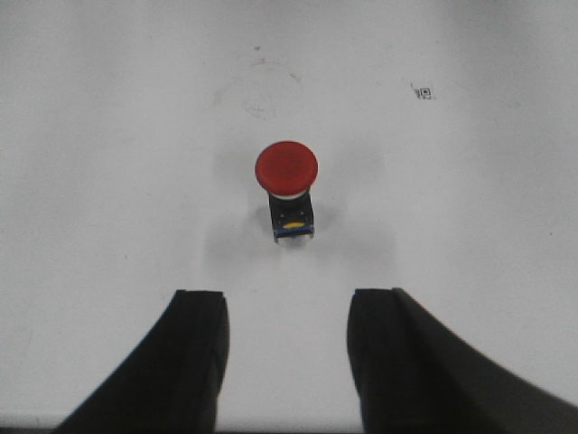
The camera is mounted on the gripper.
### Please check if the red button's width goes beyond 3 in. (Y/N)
N

